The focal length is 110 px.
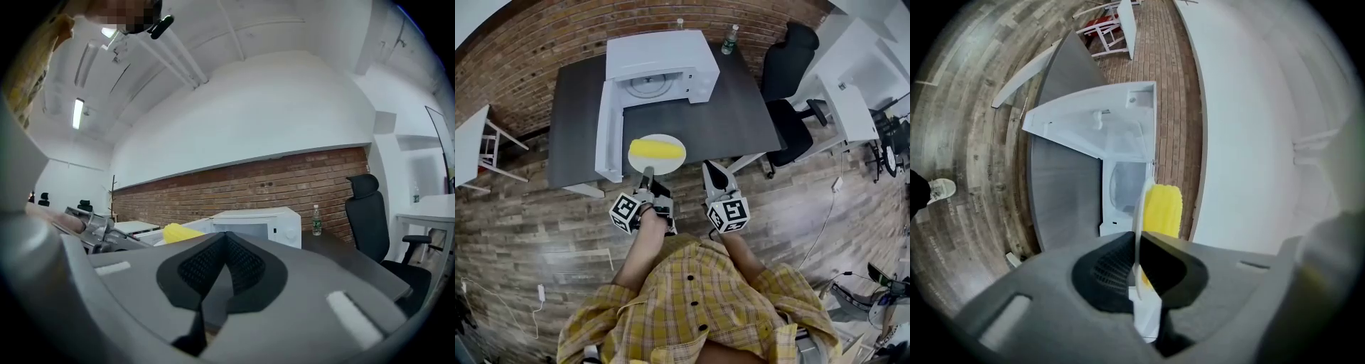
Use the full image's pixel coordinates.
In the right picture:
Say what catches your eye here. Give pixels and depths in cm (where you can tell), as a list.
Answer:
- corn (1163,210): 13.4 cm
- plate (1138,213)

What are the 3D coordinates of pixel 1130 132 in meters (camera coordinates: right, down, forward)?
(-0.013, -0.091, 0.190)

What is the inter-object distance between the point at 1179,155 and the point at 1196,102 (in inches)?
21.71

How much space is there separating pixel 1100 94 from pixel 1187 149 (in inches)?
36.10

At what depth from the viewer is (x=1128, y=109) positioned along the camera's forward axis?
117 mm

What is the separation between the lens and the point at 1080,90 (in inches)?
10.88

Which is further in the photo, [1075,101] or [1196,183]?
[1196,183]

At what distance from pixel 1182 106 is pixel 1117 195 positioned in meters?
0.954

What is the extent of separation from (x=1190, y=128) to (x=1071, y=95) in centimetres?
98.6

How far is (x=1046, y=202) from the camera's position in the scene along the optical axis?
22.9 cm

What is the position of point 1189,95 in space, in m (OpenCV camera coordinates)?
(0.488, -0.808, 0.797)

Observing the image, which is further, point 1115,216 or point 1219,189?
point 1219,189

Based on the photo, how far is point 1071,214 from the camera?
0.326 metres

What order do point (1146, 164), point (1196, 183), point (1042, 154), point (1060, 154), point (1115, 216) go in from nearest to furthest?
point (1042, 154) → point (1060, 154) → point (1146, 164) → point (1115, 216) → point (1196, 183)

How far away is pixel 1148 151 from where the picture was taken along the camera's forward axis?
30.7 centimetres

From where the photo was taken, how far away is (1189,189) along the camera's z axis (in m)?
0.908

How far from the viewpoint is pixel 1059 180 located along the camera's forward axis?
269 mm

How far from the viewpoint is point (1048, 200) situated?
233mm
